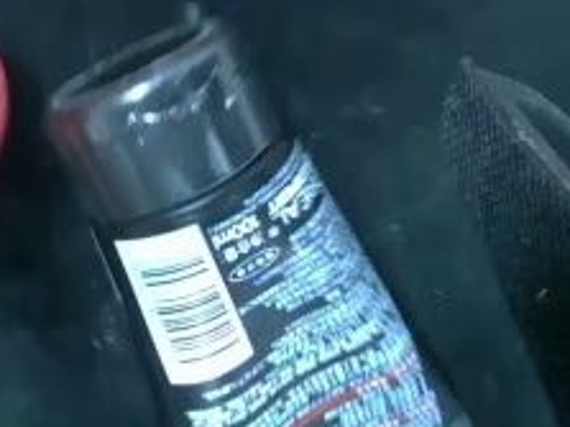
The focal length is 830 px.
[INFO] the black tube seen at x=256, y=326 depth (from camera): 19 centimetres
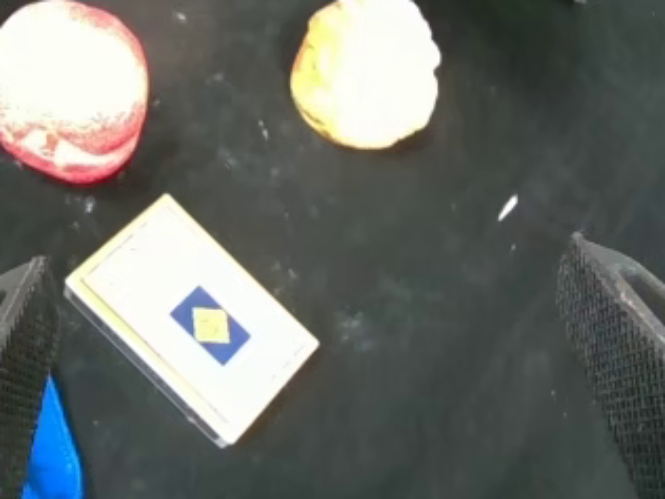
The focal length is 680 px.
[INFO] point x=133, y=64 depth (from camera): 28 centimetres
